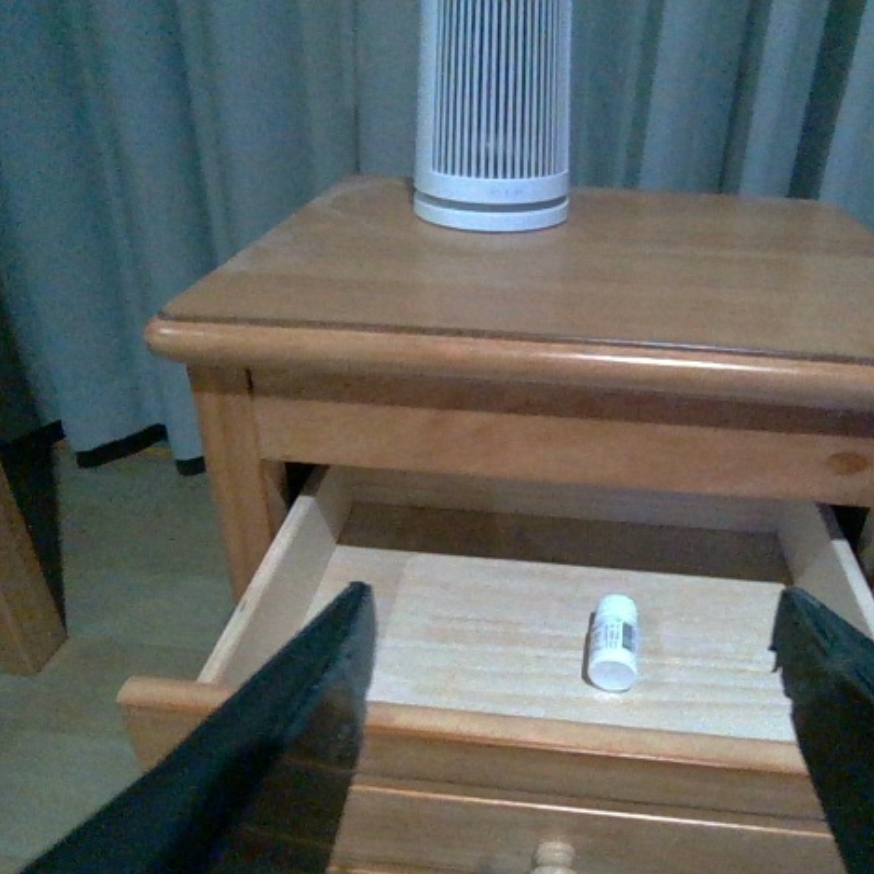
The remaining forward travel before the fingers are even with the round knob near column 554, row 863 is 11.0cm.
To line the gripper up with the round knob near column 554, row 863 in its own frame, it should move 1.2cm to the right and 24.0cm down.
